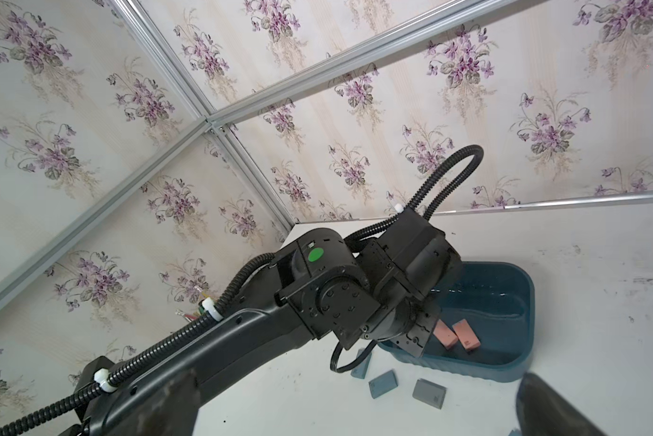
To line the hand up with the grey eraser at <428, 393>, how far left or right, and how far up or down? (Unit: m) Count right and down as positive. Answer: 0.114, 0.355
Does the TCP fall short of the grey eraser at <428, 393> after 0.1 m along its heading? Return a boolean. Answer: true
